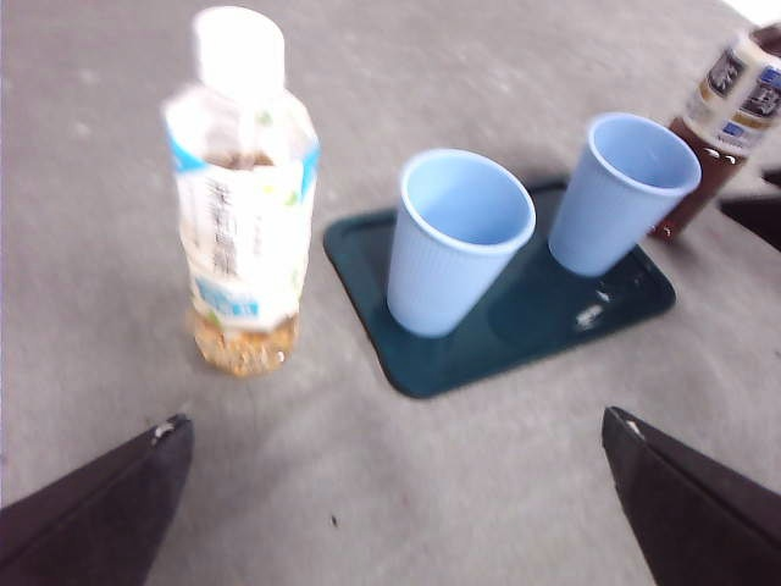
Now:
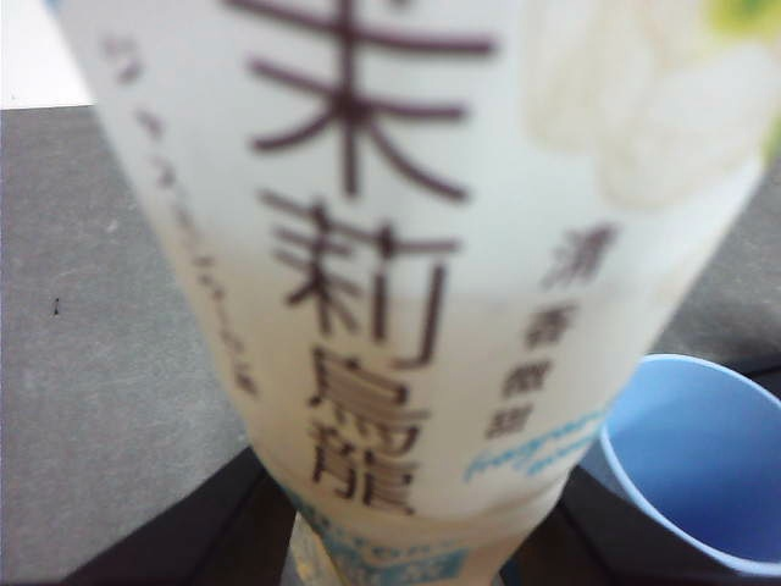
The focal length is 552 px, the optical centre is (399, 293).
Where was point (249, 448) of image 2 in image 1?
on the gripper
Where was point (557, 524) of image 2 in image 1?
on the gripper
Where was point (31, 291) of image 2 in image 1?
out of view
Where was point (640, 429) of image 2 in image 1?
[436, 205]
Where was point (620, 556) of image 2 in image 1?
on the gripper
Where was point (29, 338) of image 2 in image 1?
out of view
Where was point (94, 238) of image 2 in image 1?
out of view
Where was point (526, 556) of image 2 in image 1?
on the gripper
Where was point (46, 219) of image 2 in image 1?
out of view
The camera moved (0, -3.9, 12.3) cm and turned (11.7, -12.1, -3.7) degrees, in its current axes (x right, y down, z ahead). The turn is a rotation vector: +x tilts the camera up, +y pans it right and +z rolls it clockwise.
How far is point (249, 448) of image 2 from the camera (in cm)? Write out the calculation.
Match in image 1: it moves with the camera, so can't triangulate
Depth by eye: about 10.3 cm
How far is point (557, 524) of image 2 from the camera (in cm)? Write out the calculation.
Match in image 1: it moves with the camera, so can't triangulate
Depth by eye: about 8.2 cm
